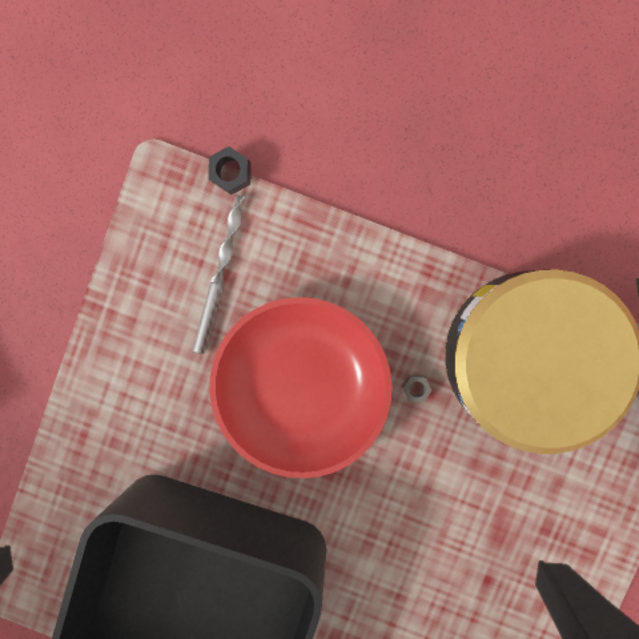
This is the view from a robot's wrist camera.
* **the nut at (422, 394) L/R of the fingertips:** Right.
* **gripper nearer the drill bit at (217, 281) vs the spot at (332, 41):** The drill bit at (217, 281).
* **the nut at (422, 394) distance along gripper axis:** 0.166 m.
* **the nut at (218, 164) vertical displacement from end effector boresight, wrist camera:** Up 0.082 m.
